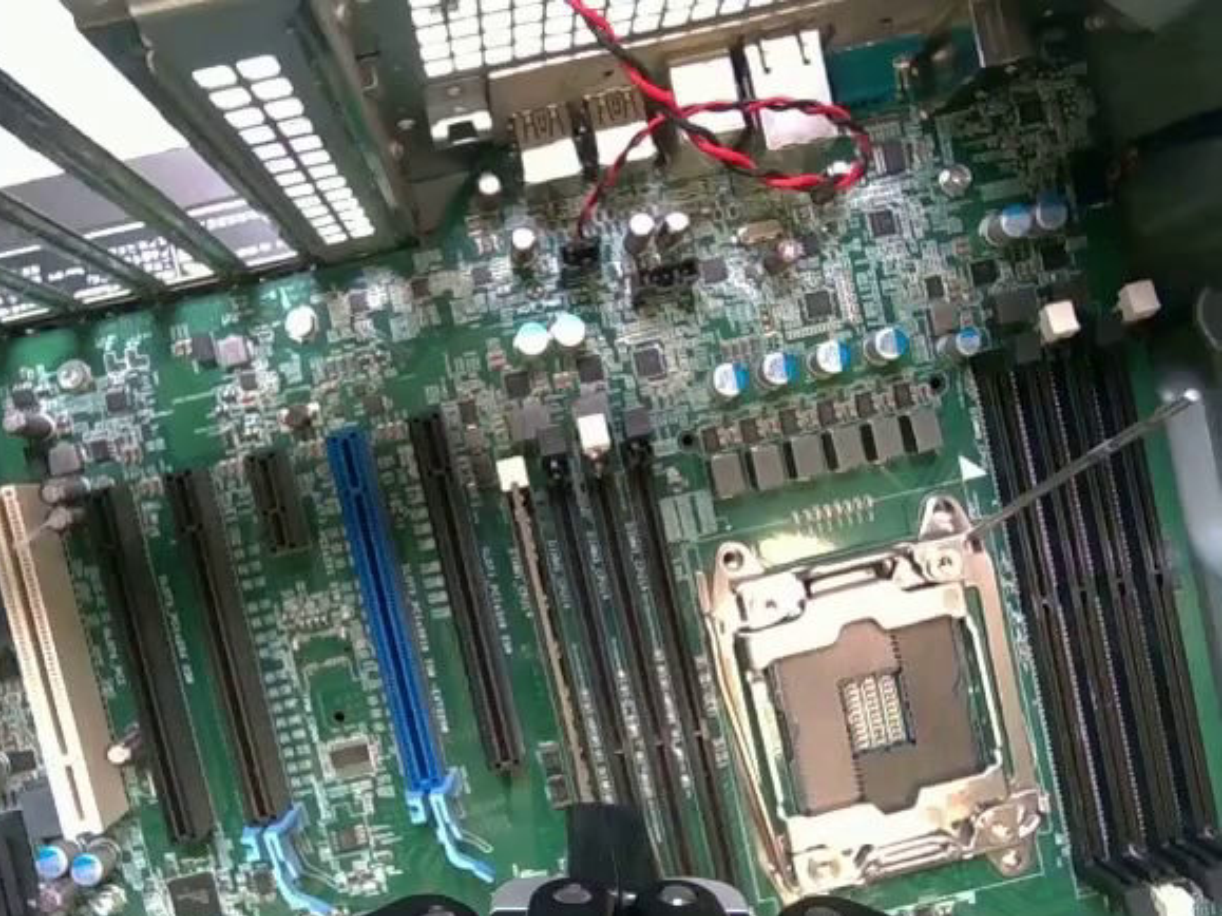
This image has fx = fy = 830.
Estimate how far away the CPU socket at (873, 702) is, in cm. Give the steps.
Physical size ≈ 8.3 cm
Edges: (843, 559), (909, 871)
Apparent size = √((909 - 843)² + (871 - 559)²) = 319 px
Depth = focal length × physical size / apparent size = 830 × 8.3 / 319 = 21.6 cm
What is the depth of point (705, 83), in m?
0.181
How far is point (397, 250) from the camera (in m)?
0.211
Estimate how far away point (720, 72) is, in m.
0.181
